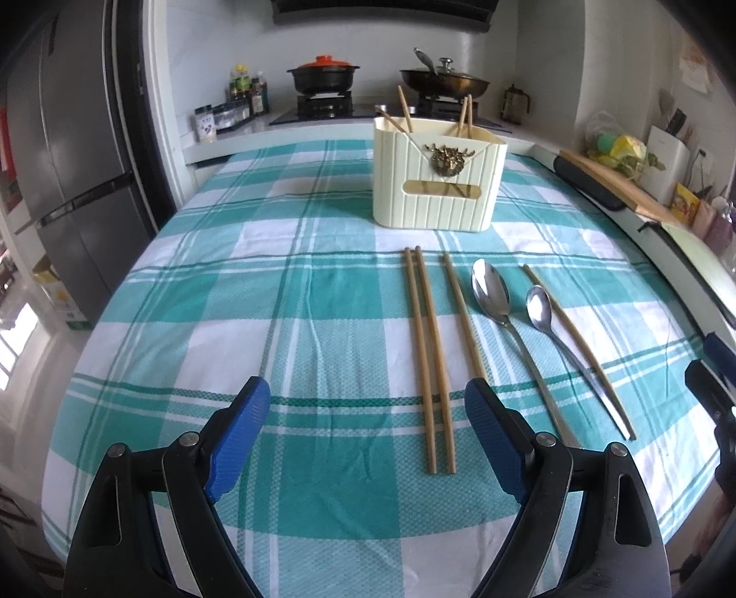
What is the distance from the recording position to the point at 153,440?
156mm

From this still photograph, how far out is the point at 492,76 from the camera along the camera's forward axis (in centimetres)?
89.1

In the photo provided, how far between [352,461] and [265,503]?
0.06 m

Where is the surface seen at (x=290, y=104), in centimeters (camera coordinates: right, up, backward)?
(-33.1, 88.1, -99.2)

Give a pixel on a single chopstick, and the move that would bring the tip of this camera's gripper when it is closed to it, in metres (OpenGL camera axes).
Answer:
[462,313], offset (0.087, 0.027, -0.114)

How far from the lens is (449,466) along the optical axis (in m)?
0.15

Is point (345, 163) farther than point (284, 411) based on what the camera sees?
Yes

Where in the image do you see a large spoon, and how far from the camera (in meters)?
(495, 299), 0.247 meters

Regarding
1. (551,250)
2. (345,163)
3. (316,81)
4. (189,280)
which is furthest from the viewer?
(316,81)

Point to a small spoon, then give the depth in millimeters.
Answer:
(542, 313), 234 millimeters

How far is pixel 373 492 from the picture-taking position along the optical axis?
0.15 metres

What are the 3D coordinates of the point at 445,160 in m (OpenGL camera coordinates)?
(0.089, 0.160, -0.279)

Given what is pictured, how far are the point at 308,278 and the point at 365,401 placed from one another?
143 millimetres

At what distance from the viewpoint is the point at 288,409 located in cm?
18.7

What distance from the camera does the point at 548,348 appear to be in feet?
0.72

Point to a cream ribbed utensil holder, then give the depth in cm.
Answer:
(439, 179), 29.9 cm

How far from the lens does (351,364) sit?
214mm

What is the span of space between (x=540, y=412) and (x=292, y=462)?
0.601 ft

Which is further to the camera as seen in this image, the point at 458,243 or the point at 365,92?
the point at 365,92

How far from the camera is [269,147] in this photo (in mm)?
639

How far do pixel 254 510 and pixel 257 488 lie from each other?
0.02 m
